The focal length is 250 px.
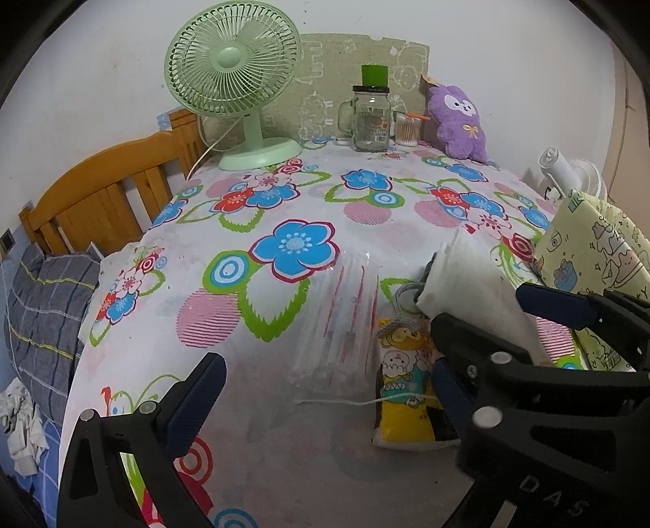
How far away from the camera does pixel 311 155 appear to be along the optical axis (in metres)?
0.43

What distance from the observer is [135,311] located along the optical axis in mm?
179

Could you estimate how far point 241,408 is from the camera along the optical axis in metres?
0.13

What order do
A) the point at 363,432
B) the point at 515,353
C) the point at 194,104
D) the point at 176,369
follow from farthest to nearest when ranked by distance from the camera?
1. the point at 194,104
2. the point at 176,369
3. the point at 363,432
4. the point at 515,353

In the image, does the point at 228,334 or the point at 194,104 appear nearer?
the point at 228,334

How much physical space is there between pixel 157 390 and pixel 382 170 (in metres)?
0.41

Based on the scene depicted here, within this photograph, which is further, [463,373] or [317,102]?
[317,102]

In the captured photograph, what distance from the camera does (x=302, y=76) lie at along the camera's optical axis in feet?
1.38

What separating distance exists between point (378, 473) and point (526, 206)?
43.5 centimetres

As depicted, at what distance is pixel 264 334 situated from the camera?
0.17 meters

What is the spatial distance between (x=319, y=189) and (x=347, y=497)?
325 mm

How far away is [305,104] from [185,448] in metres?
0.63

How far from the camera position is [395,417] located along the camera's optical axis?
0.10 m

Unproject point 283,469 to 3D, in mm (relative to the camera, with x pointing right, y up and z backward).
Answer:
(-23, -98, -103)

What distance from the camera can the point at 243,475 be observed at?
0.10 meters

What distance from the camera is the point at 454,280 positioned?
0.347ft

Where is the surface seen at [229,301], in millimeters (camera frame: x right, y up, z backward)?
(-77, -14, -187)

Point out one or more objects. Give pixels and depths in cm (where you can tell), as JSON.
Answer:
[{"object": "glass jar", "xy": [371, 117]}, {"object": "pale yellow gift bag", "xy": [593, 260]}, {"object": "yellow cartoon-print pack", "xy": [406, 389], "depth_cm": 10.9}, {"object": "clear plastic packet", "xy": [345, 321]}, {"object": "green fan", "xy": [235, 77], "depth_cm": 25.4}, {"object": "purple plush toy", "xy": [459, 121], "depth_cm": 41.3}]
